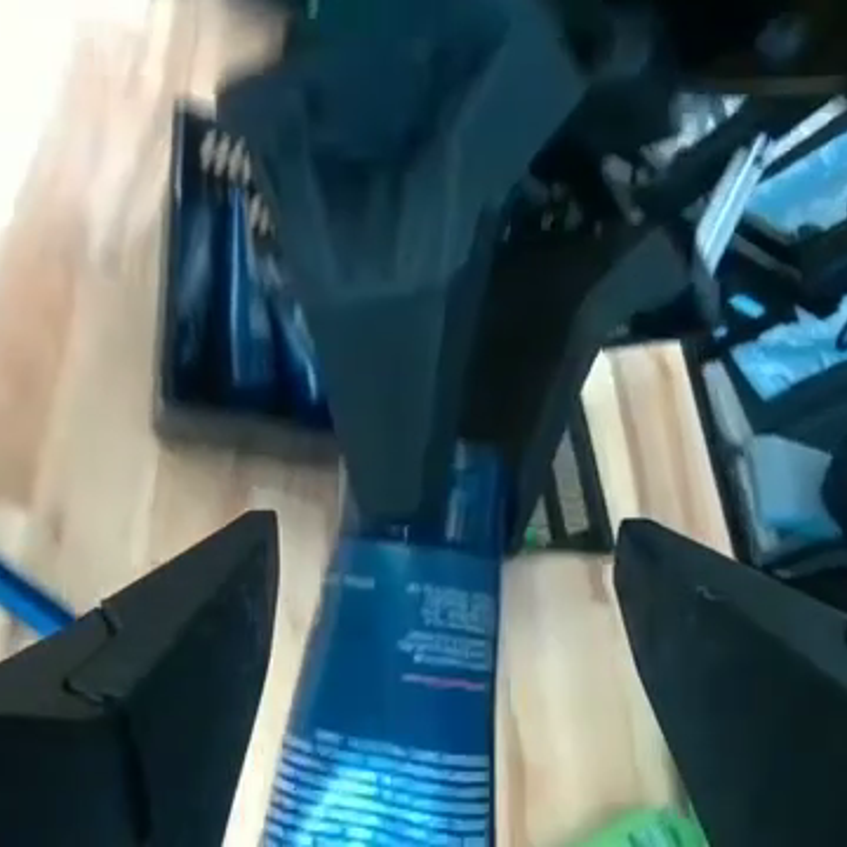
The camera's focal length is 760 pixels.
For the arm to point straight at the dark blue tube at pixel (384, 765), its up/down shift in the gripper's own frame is 3.0cm down.
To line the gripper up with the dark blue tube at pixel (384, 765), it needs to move 1.0cm to the left.
